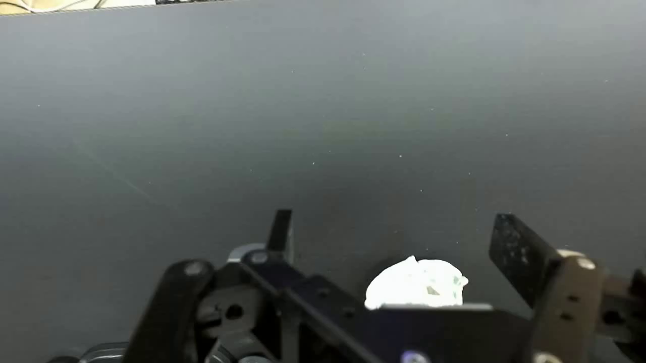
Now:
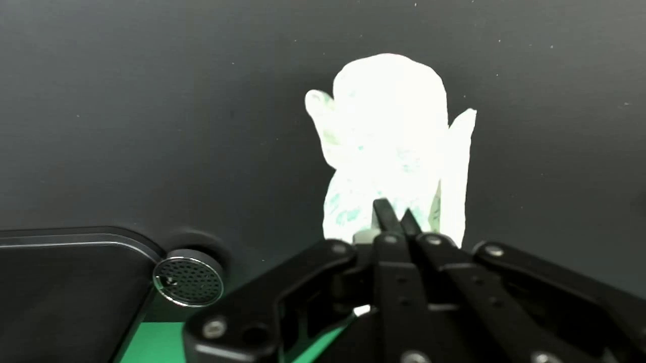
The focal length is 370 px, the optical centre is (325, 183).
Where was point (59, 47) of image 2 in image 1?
[191, 217]
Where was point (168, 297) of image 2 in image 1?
out of view
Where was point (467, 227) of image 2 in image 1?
hidden
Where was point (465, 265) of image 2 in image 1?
on the gripper
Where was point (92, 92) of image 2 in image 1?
[206, 243]
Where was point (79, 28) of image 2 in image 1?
[207, 206]
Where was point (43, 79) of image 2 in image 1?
[175, 236]
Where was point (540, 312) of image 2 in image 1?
on the gripper
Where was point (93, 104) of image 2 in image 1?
[205, 251]
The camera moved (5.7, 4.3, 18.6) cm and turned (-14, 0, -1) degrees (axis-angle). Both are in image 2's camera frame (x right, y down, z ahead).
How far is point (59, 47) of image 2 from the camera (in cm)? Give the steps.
Match in image 1: (191, 217)
Lens distortion: small
Without the rotation = (191, 217) rotated by (14, 0, 1) degrees = (190, 124)
Shift in x = 190 − 59 = 131 px
Pixels from centre = 190 − 325 = -135 px
Depth = (focal length × move right − pixels from centre × move ahead) / shift = (370 × 5.7 − (-135) × 18.6) / 131 = (2109 − (-2511)) / 131 = 4620 / 131 = 35.3 cm
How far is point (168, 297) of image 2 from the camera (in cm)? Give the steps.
Match in image 1: out of view, so can't triangulate
Estimated depth ≈ 50.2 cm
